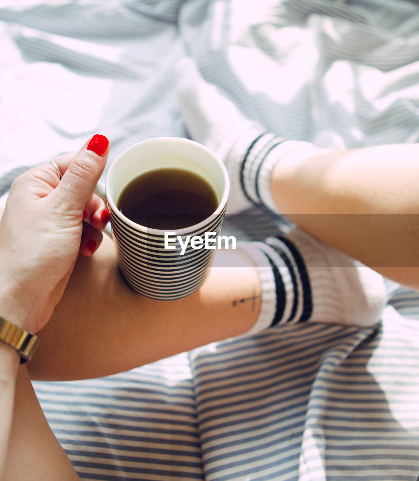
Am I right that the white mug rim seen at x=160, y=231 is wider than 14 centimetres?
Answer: no
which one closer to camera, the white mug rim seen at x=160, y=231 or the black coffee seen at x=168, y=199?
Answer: white mug rim
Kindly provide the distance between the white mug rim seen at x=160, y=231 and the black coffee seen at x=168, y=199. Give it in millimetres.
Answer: 66
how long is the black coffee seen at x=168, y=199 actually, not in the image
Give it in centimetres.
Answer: 7.3
